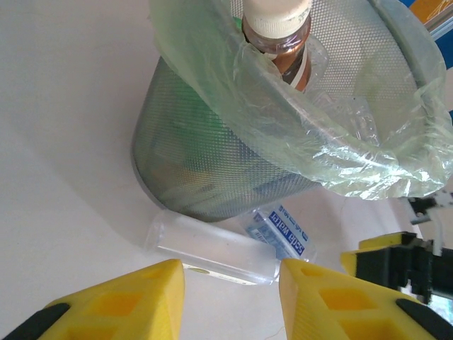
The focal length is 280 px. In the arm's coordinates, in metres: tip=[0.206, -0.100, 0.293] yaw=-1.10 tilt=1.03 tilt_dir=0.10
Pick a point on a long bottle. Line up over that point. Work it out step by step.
Long bottle: at (212, 244)
Where the gripper would land: (103, 300)
Error right in the image ≈ 0.121 m
Error up in the image ≈ 0.070 m
Image right, in the arm's axes = (cos(yaw), sin(yaw)) = (cos(-1.10), sin(-1.10)) = (0.454, -0.891)
Image up, in the arm's axes = (-sin(yaw), cos(yaw)) = (0.891, 0.454)
Move = error right × image right + error up × image up = 0.121 × (0.454, -0.891) + 0.070 × (0.891, 0.454) = (0.117, -0.076) m
New position = tip + move = (0.206, -0.100) + (0.117, -0.076) = (0.323, -0.176) m
Distance to move = √(0.117² + (-0.076)²) = 0.140 m
Lined up already (within 0.02 m)? 0.140 ≥ 0.02, so no
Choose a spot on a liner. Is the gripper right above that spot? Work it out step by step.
Liner: at (340, 156)
Where the gripper would land: (103, 300)
Error right in the image ≈ 0.079 m
Error up in the image ≈ 0.070 m
Image right, in the arm's axes = (cos(yaw), sin(yaw)) = (cos(-1.10), sin(-1.10)) = (0.454, -0.891)
Image up, in the arm's axes = (-sin(yaw), cos(yaw)) = (0.891, 0.454)
Move = error right × image right + error up × image up = 0.079 × (0.454, -0.891) + 0.070 × (0.891, 0.454) = (0.098, -0.039) m
New position = tip + move = (0.206, -0.100) + (0.098, -0.039) = (0.304, -0.139) m
Distance to move = √(0.098² + (-0.039)²) = 0.105 m
Lined up (within 0.02 m)? 0.105 ≥ 0.02, so no
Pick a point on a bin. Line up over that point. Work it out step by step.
Bin: at (198, 163)
Where the gripper would land: (103, 300)
Error right in the image ≈ 0.042 m
Error up in the image ≈ 0.115 m
Image right, in the arm's axes = (cos(yaw), sin(yaw)) = (cos(-1.10), sin(-1.10)) = (0.454, -0.891)
Image up, in the arm's axes = (-sin(yaw), cos(yaw)) = (0.891, 0.454)
Move = error right × image right + error up × image up = 0.042 × (0.454, -0.891) + 0.115 × (0.891, 0.454) = (0.122, 0.015) m
New position = tip + move = (0.206, -0.100) + (0.122, 0.015) = (0.328, -0.085) m
Distance to move = √(0.122² + 0.015²) = 0.123 m
Lined up already (within 0.02 m)? 0.123 ≥ 0.02, so no
